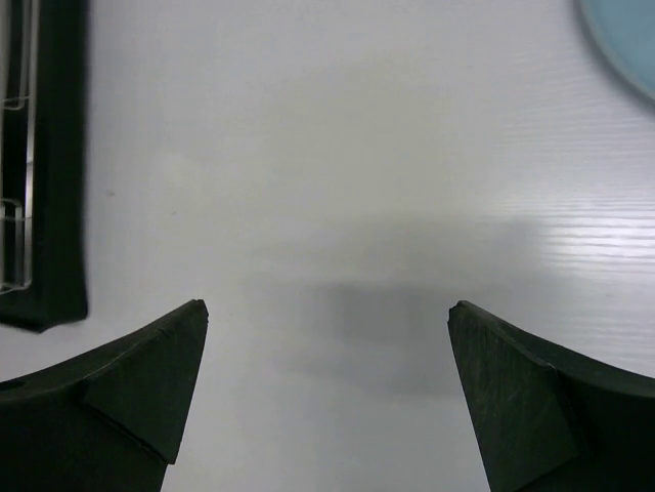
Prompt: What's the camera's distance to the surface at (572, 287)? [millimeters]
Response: 231 mm.

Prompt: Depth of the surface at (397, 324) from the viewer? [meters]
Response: 0.274 m.

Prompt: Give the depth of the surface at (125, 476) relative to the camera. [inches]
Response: 3.5 in.

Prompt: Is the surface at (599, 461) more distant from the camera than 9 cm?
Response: No.

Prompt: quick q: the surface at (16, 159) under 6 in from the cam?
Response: No.

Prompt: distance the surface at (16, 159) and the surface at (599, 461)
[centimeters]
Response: 45.5 cm.

